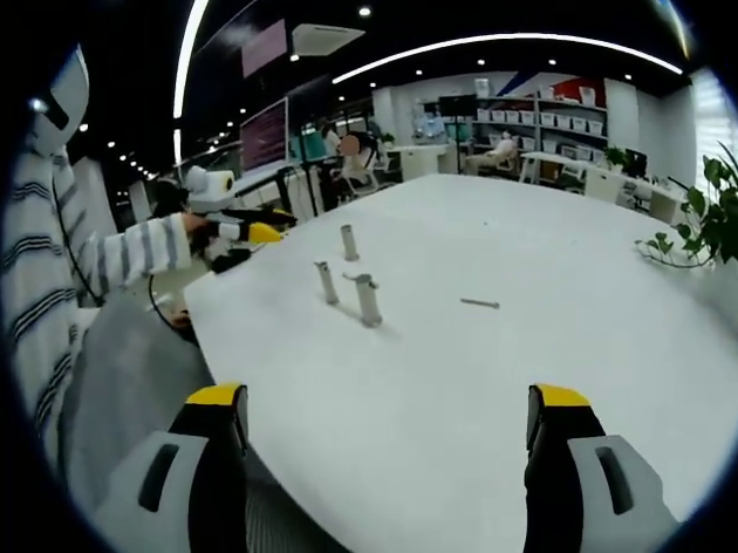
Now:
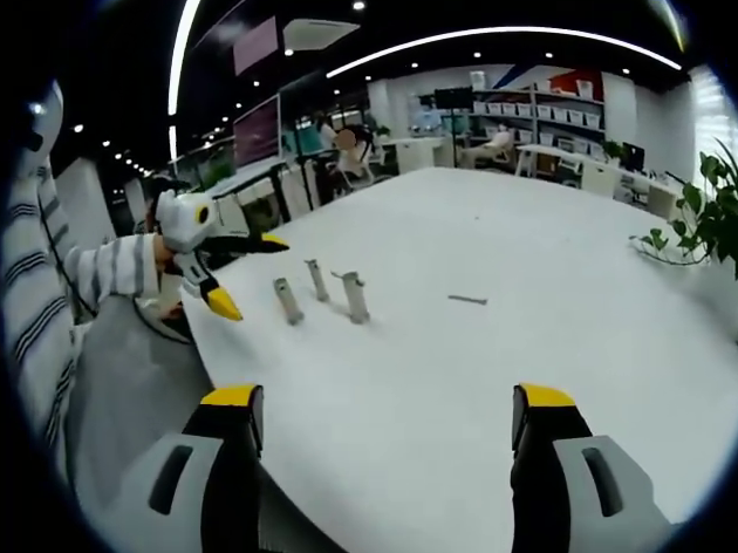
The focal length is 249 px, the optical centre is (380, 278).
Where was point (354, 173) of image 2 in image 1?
[358, 180]
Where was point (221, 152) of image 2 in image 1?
[225, 158]
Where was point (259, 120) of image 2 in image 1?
[265, 124]
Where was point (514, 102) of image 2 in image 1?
[518, 109]
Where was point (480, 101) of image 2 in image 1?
[484, 108]
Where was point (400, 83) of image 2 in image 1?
[404, 90]
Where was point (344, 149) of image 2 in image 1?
[349, 155]
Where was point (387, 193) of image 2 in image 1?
[394, 199]
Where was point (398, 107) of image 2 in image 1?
[402, 114]
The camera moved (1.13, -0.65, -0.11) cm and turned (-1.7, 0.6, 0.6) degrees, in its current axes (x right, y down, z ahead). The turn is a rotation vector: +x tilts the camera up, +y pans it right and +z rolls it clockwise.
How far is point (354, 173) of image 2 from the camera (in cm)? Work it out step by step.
In image 1: (358, 180)
Lens distortion: small
Corrected for the turn = (358, 180) rotated by (1.7, -0.6, -0.6) degrees = (354, 172)
Shift in y = 172 − 173 = -1 px, too small to triangulate
Depth by eye ≈ 244.1 cm
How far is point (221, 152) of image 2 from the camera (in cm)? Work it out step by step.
In image 1: (225, 158)
Lens distortion: too large to triangulate
Depth by eye ≈ 412.9 cm
